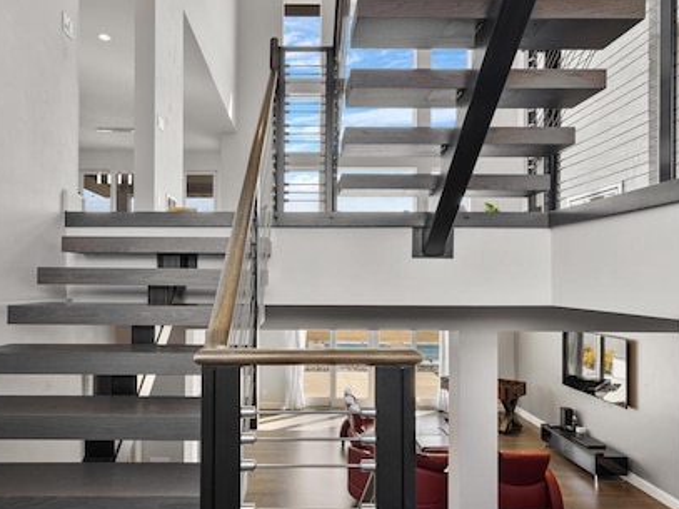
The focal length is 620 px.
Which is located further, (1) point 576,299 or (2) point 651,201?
(1) point 576,299

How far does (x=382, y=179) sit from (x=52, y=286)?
1914mm

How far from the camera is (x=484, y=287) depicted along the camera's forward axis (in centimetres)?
375

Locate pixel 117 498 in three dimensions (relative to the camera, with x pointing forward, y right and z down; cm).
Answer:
(174, -65, 71)

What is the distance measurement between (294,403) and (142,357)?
9.48 m

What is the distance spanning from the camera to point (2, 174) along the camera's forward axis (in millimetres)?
2860

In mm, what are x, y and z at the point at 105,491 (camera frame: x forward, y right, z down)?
(1778, -700, 710)

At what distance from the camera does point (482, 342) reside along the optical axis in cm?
482

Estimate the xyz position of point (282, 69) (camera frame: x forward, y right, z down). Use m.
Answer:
(3.96, -0.36, -1.16)

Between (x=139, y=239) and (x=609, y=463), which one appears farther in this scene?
(x=609, y=463)

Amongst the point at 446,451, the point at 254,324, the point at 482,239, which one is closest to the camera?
the point at 254,324

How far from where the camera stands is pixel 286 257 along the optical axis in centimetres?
370

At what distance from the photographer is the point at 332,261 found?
372 centimetres

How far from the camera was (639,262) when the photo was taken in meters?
2.81

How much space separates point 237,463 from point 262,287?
1.89 meters

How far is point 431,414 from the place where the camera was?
9.96m

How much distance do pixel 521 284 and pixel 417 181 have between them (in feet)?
3.11

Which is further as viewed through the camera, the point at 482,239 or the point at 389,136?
the point at 482,239

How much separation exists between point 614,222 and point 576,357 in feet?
22.8

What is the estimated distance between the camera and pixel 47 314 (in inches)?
108

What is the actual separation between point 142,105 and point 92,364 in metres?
2.96

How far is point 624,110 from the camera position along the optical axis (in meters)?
6.54

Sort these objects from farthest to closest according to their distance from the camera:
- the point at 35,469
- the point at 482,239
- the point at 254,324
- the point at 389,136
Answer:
the point at 482,239, the point at 389,136, the point at 254,324, the point at 35,469
